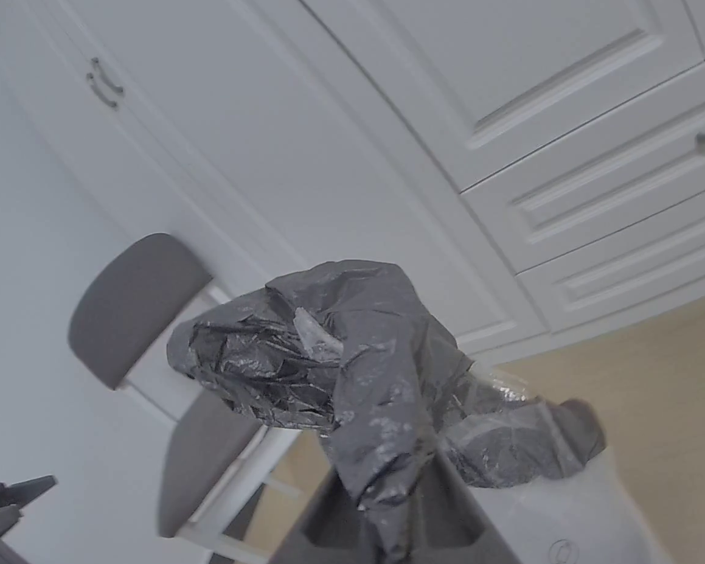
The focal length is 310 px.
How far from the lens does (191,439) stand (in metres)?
0.559

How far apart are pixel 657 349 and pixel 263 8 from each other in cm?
87.0

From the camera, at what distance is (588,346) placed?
0.558m

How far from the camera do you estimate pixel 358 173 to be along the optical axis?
476mm

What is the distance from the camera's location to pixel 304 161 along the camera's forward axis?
0.490m

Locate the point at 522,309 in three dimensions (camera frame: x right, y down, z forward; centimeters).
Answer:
(32.7, 5.6, 55.6)

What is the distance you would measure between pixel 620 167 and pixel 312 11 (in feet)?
1.517

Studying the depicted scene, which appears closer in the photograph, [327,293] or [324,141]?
[327,293]

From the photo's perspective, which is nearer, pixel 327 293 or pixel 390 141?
pixel 327 293

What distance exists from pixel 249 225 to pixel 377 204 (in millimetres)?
286

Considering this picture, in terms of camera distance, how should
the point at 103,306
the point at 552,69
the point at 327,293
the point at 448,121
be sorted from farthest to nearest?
the point at 103,306 > the point at 448,121 > the point at 552,69 > the point at 327,293

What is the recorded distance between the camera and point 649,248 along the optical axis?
0.377 m

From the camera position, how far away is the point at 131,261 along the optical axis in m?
0.682

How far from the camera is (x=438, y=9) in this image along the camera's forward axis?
28.3 centimetres

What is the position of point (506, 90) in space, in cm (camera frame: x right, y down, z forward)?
(18.7, -23.7, 32.1)

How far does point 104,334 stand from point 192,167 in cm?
44.7

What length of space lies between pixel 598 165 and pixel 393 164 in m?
0.294

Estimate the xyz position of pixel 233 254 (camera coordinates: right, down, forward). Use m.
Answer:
(-0.278, -0.061, 0.717)

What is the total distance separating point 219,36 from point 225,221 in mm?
365

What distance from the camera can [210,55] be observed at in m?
0.403

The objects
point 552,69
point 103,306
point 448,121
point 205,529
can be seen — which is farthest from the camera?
point 103,306

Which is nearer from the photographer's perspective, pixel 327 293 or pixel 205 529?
pixel 327 293

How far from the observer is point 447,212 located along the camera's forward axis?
0.472 meters
